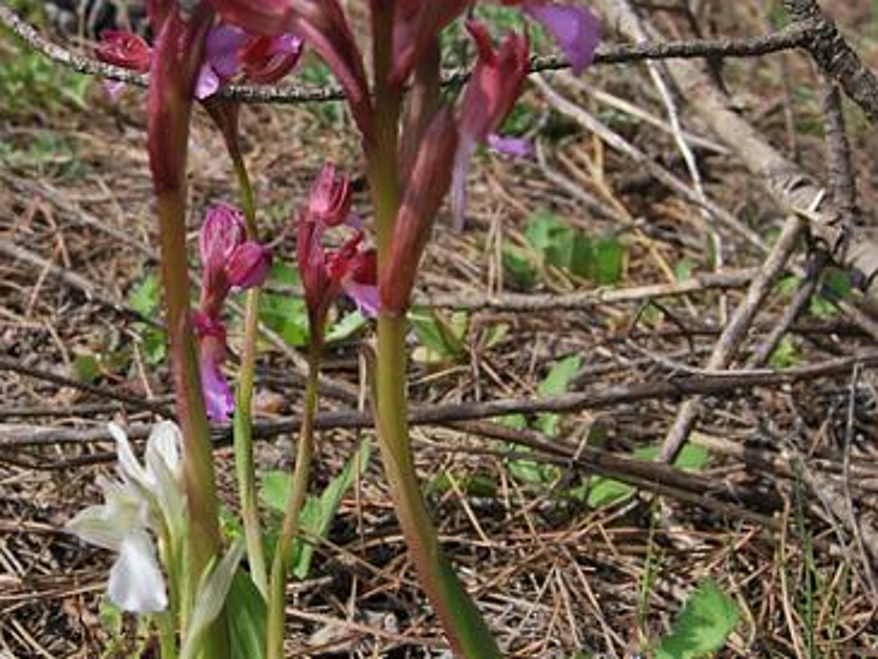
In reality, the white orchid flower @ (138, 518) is two centimetres wide.
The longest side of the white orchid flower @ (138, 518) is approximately four centimetres.
